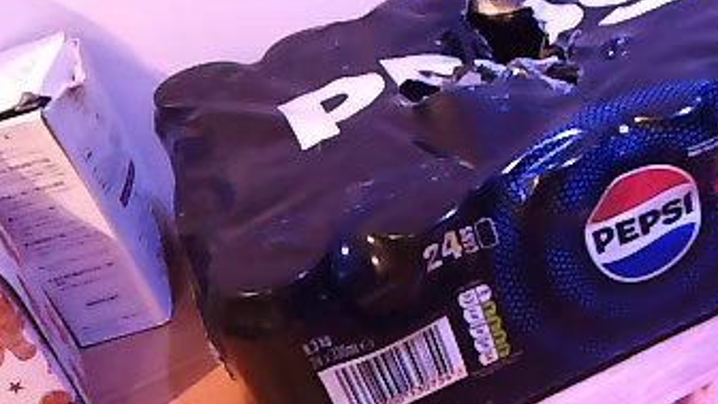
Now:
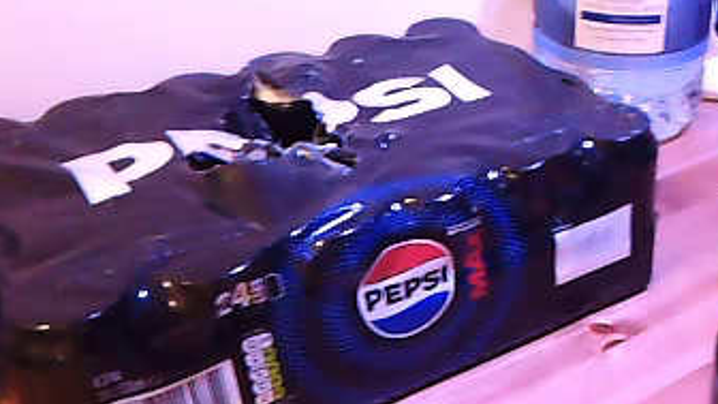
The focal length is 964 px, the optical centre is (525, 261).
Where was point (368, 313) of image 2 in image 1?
[599, 255]
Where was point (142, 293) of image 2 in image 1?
[345, 251]
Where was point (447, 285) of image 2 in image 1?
[692, 216]
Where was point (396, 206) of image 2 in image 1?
[624, 127]
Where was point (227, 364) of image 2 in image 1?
[443, 322]
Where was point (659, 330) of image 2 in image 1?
out of view
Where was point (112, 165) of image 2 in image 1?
[324, 105]
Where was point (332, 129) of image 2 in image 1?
[554, 39]
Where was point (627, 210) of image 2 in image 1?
out of view
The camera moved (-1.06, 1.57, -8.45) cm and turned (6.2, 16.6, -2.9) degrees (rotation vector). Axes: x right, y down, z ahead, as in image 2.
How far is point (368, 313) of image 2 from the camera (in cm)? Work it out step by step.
Match in image 1: (599, 255)
Lens distortion: small
With the camera's turn undone = (599, 255) rotated by (-6.2, -16.6, 2.9) degrees = (313, 358)
Parallax in x = 313 − 368 = -55 px
Pixels from centre = 313 − 525 = -212 px
Depth = (focal length × move right − pixels from centre × move ahead) ÷ parallax = (964 × (-1.06) − (-212) × (-8.45)) ÷ (-55) = (-1021.84 − 1791.4) ÷ (-55) = -2813.24 ÷ (-55) = 51.1 cm
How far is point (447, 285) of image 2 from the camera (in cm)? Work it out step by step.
Match in image 1: (692, 216)
Lens distortion: small
With the camera's turn undone = (692, 216) rotated by (-6.2, -16.6, 2.9) degrees = (410, 322)
Parallax in x = 410 − 447 = -37 px
Pixels from centre = 410 − 525 = -115 px
Depth = (focal length × move right − pixels from centre × move ahead) ÷ parallax = (964 × (-1.06) − (-115) × (-8.45)) ÷ (-37) = (-1021.84 − 971.75) ÷ (-37) = -1993.59 ÷ (-37) = 53.9 cm
